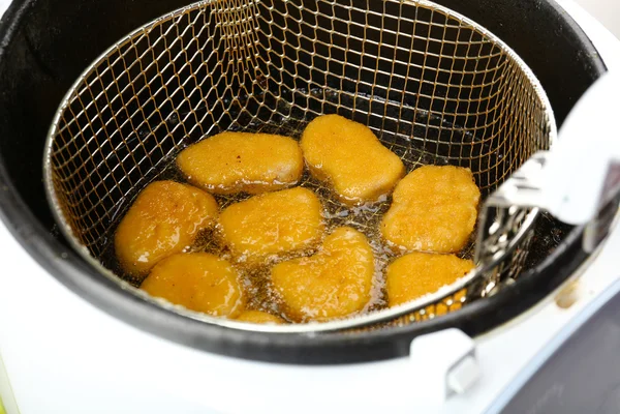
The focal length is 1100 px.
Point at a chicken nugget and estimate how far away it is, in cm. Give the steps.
Position in the image: (242, 163)
Edges: (177, 164), (303, 161)
Apparent size = √((303 − 177)² + (164 − 161)²) = 126 px
True size ≈ 5.3 cm
Depth = focal length × true size ÷ apparent size = 1100 × 5.3 ÷ 126 = 46.3 cm
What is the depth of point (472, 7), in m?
0.46
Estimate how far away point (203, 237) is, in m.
0.44
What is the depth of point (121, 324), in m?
0.34
